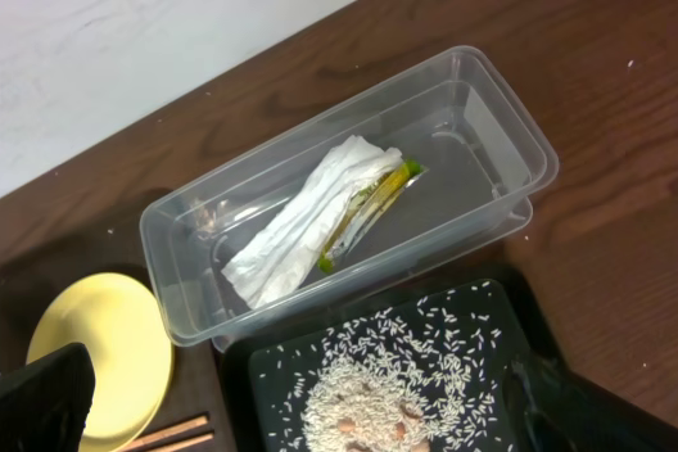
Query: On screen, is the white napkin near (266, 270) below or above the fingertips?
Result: above
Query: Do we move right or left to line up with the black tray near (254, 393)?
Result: left
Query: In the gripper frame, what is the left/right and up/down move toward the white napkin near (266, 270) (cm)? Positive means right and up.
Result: (-2.8, -13.5)
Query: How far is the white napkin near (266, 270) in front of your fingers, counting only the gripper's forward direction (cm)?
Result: 28.4
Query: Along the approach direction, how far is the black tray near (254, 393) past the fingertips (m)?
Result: 0.226
